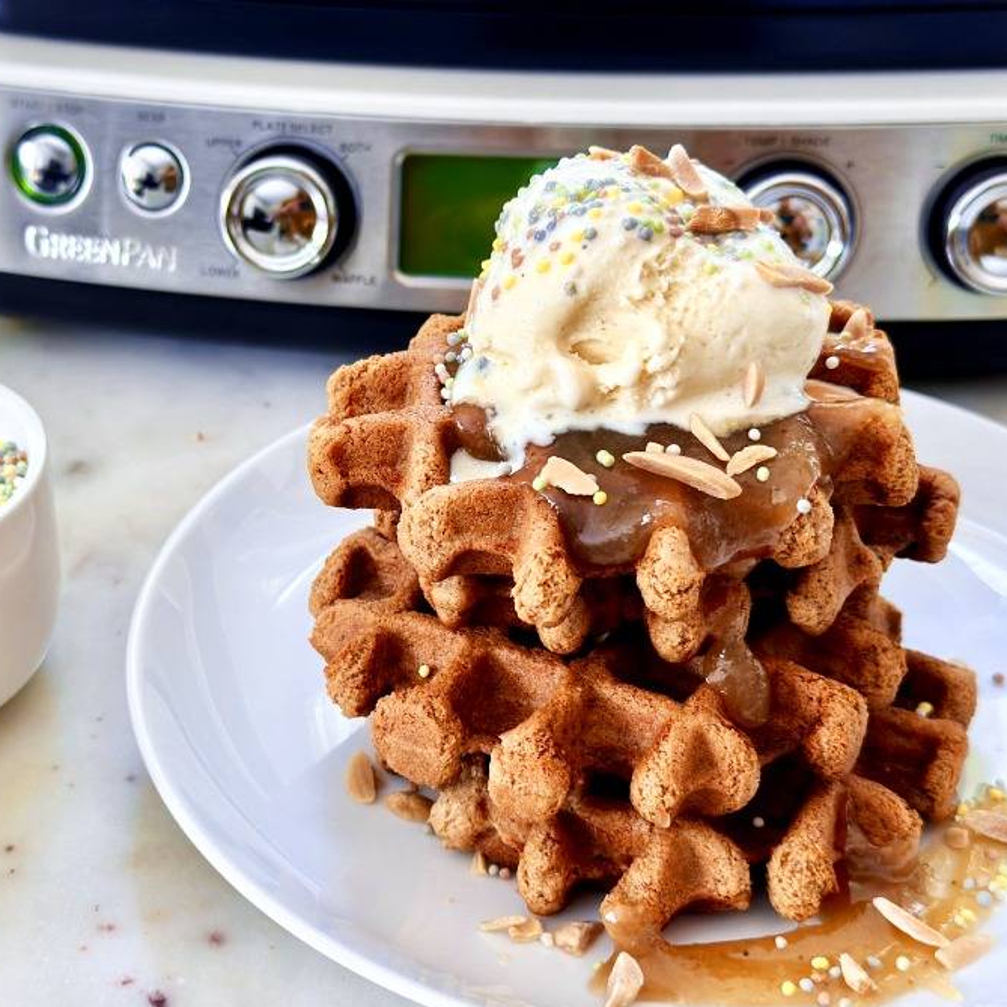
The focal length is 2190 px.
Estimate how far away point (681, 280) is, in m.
0.40
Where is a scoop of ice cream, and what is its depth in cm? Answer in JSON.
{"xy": [634, 306], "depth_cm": 40.1}
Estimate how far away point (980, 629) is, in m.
0.48
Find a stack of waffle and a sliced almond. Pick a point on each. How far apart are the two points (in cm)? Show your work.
Stack of waffle: at (648, 646), depth ≈ 42.4 cm
Sliced almond: at (685, 471), depth ≈ 38.7 cm
Difference across the image ≈ 3.3 cm
Depth difference = 42.4 - 38.7 = 3.7 cm
Total distance = sqrt(difference across the image^2 + depth difference^2) = sqrt(3.3^2 + 3.7^2) = 5.0 cm
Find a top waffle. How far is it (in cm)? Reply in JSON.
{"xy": [684, 529], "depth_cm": 38.4}
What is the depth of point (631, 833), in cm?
40.9
